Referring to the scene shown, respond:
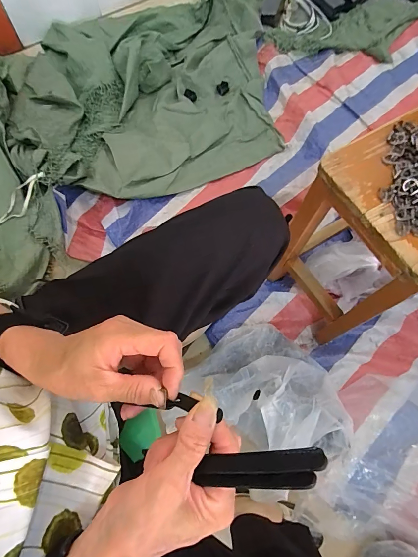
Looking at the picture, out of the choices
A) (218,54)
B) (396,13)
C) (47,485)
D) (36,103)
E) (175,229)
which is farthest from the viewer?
(396,13)

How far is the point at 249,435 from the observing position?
0.623 meters

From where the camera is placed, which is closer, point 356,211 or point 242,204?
point 242,204

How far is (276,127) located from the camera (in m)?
1.003

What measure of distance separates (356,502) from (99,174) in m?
0.981

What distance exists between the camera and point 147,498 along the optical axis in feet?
0.576

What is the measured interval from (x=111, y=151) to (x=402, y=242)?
2.528 feet

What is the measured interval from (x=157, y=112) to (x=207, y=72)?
0.209m

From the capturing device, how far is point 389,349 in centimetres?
74.2

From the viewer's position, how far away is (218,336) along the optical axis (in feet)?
2.413

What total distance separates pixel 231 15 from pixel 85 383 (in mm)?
1327

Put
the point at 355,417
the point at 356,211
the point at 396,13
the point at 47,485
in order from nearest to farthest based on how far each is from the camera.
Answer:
the point at 47,485 → the point at 356,211 → the point at 355,417 → the point at 396,13

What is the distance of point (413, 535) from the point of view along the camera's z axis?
577mm

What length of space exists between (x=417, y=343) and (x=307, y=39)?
1004 millimetres

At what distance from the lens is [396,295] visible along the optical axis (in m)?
0.459

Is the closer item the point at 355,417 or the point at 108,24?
the point at 355,417

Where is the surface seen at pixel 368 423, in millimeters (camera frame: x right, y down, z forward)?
(351, 327, 683)

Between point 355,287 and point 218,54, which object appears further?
point 218,54

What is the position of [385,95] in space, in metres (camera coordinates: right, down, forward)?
(0.547, -0.563, 1.066)

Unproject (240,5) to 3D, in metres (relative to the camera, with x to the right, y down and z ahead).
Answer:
(0.096, -0.893, 1.117)

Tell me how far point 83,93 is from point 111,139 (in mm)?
172

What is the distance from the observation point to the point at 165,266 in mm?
346

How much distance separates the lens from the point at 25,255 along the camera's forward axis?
73.0 centimetres
